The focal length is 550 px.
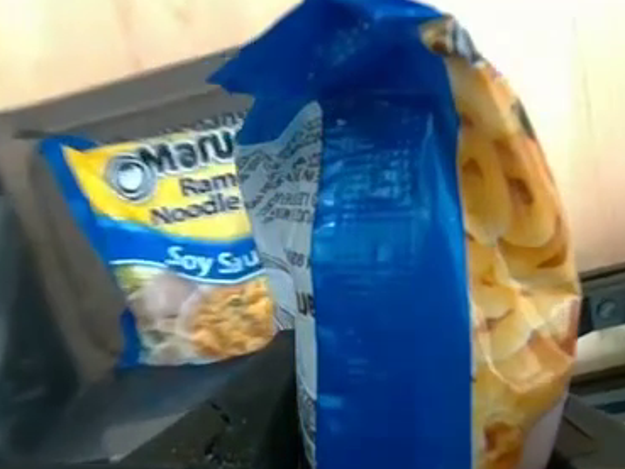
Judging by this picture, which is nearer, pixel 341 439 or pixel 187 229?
pixel 341 439

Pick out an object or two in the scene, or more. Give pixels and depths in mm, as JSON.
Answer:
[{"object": "blue packet", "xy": [417, 271], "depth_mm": 59}, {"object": "blue-and-yellow packet", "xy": [180, 254], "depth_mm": 252}]

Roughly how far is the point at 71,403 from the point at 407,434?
0.222 m

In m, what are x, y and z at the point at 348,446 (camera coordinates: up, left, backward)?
(-0.024, -0.004, -0.061)

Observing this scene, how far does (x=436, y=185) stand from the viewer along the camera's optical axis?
0.195 feet

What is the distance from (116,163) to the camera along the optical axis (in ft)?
0.785

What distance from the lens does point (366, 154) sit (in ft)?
0.203

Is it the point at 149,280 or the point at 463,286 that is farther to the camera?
the point at 149,280

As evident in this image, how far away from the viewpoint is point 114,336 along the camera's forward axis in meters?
0.266

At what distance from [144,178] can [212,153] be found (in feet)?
0.107

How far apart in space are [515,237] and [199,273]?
0.678 feet

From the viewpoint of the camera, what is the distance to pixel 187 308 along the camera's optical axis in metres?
0.261

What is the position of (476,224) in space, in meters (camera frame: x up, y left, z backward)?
(0.001, -0.019, -0.063)

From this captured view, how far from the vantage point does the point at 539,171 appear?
0.064 m

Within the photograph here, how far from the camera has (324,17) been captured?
0.070 m

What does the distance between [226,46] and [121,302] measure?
0.133 m

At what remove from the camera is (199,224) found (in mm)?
247

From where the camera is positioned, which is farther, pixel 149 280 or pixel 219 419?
pixel 149 280
